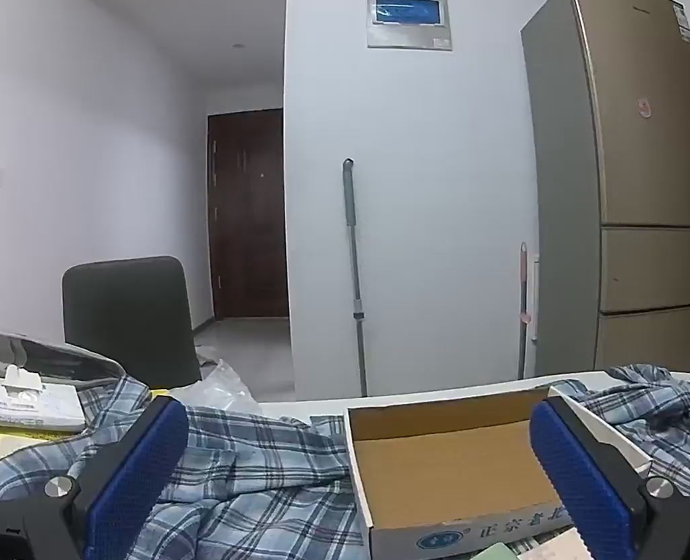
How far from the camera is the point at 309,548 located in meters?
0.254

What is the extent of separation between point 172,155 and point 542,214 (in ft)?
9.672

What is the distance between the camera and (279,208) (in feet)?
13.200

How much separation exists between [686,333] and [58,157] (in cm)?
279.2

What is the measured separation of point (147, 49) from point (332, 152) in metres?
2.205

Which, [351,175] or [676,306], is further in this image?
[351,175]

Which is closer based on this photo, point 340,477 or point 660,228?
point 340,477

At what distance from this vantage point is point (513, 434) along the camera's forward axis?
1.306 ft

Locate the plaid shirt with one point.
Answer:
[239,504]

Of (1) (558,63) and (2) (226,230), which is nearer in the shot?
(1) (558,63)

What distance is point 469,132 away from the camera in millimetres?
1412

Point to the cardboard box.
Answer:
(467, 531)

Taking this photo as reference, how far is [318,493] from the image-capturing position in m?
0.329

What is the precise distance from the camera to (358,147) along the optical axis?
1.433m

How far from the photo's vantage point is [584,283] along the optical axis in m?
1.101

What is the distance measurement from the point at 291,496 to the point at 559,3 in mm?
1453

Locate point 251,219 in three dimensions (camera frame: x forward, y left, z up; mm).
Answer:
(4055, 947, 609)

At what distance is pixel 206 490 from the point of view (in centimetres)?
29.6

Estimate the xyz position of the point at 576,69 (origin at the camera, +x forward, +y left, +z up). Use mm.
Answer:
(978, -689, 637)
